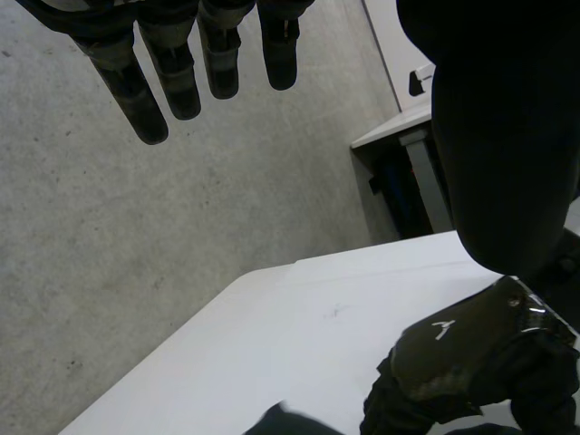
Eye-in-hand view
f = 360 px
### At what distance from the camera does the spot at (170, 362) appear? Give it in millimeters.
616 millimeters or so.

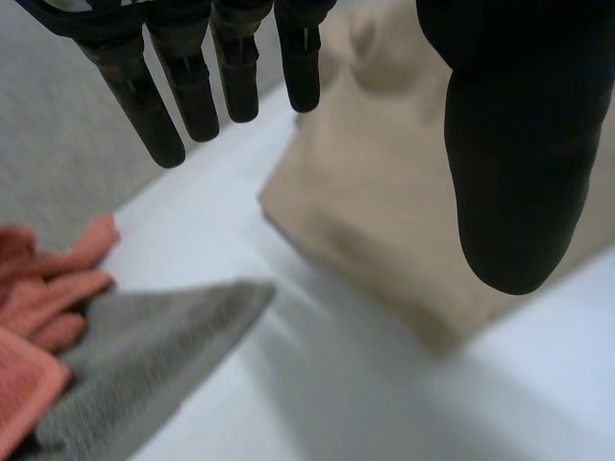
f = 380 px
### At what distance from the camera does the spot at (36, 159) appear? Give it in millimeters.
579 millimeters or so.

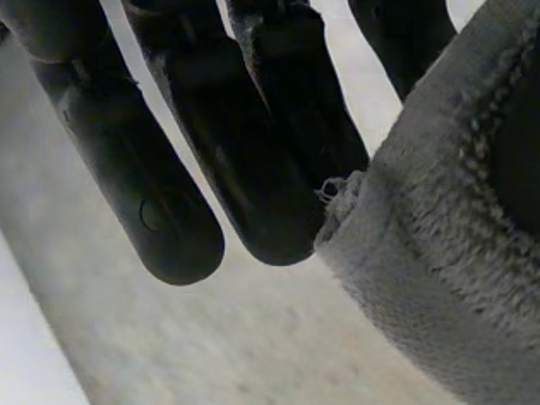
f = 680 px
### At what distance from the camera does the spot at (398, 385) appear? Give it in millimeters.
569 millimeters or so.

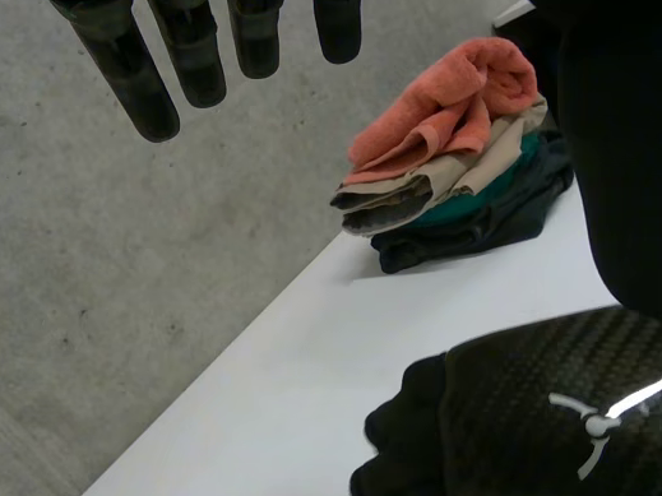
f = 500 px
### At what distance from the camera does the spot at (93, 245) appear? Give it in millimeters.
652 millimeters or so.

